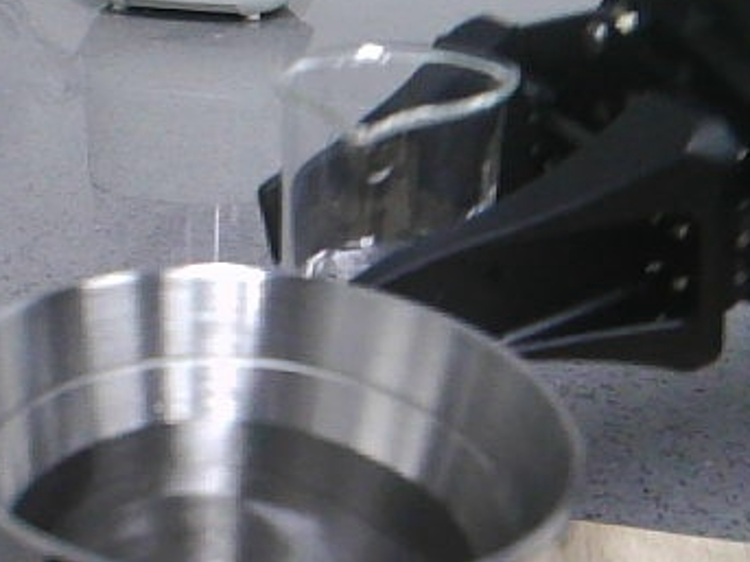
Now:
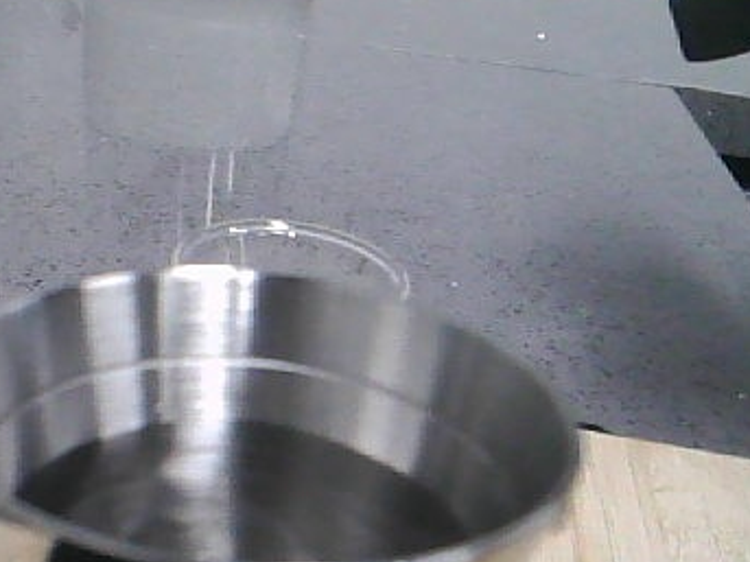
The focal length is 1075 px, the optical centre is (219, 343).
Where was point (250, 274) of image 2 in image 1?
moved
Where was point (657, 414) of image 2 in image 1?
[623, 487]
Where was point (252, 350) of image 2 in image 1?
moved
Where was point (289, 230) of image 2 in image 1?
hidden
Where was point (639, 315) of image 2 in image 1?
[610, 383]
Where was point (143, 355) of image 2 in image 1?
moved
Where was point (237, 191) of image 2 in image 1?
hidden
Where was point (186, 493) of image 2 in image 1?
moved
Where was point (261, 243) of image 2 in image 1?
hidden
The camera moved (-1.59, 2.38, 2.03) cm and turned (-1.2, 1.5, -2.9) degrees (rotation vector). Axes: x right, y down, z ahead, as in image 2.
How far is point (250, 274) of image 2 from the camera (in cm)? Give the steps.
Same point in image 1: it moved, so can't triangulate
Estimated depth ≈ 9.5 cm
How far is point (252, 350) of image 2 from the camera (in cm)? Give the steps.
Same point in image 1: it moved, so can't triangulate
Estimated depth ≈ 9.6 cm
